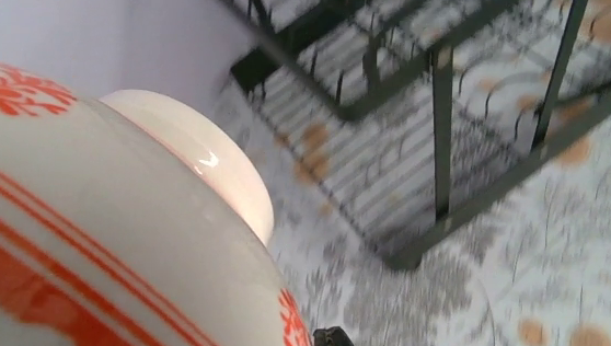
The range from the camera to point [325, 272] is 17.6 inches.
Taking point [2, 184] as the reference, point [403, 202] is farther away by 16.0 inches.
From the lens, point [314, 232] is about 18.4 inches away.
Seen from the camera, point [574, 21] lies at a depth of 11.0 inches.
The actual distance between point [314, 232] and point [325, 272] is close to 1.7 inches.
